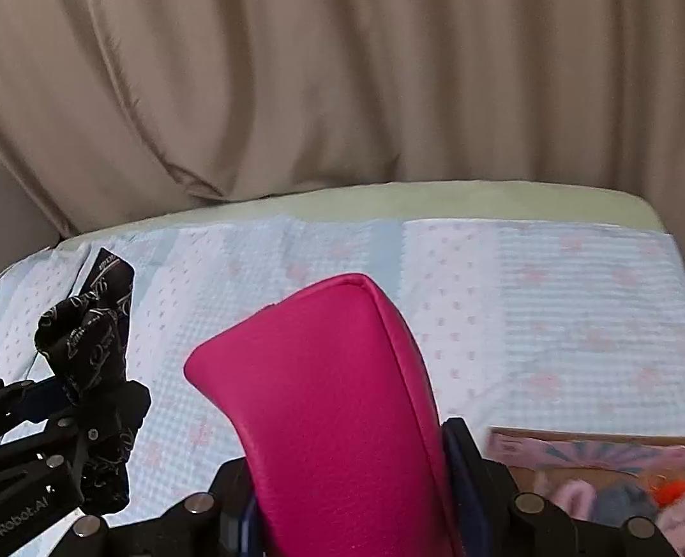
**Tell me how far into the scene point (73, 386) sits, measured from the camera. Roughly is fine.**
I'd say 6 in.

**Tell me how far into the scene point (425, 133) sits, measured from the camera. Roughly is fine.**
I'd say 31 in.

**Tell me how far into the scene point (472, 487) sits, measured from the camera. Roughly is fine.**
I'd say 3 in.

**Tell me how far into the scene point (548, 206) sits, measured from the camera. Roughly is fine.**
I'd say 28 in.

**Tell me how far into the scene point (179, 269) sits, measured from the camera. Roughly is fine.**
I'd say 33 in.

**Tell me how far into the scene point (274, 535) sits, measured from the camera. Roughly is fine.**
I'd say 3 in.

